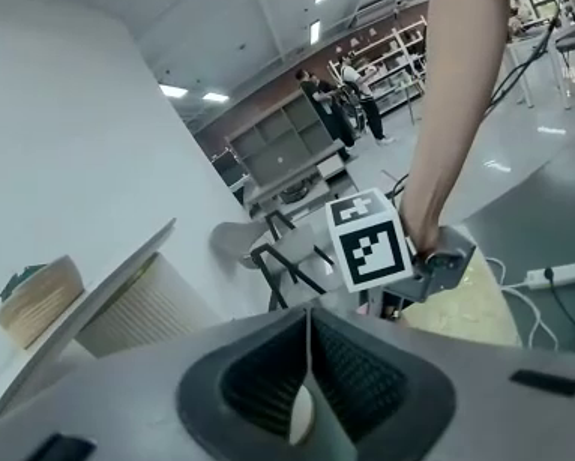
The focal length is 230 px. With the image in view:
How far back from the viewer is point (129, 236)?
94.1 cm

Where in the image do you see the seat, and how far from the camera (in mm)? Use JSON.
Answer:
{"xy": [479, 314], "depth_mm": 270}

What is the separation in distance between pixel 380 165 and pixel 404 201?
296.3cm

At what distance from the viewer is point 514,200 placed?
2.584ft

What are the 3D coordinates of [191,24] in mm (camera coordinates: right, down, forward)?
(-1265, -2492, 1997)

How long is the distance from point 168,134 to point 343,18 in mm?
4862

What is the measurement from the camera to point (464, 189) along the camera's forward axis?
1.495 meters

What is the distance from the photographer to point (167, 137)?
1519 millimetres

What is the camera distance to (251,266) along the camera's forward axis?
4.307ft

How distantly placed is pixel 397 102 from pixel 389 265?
5620 mm

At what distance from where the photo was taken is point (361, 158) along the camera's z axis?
342.9 cm

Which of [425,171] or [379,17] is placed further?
[379,17]

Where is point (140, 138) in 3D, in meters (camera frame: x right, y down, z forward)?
(-0.958, -0.556, 1.238)

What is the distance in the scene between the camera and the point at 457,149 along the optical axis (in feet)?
0.555

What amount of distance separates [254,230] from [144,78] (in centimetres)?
161.8

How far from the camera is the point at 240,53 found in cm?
344.4

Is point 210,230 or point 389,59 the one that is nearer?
point 210,230

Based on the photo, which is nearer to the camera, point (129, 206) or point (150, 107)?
point (129, 206)
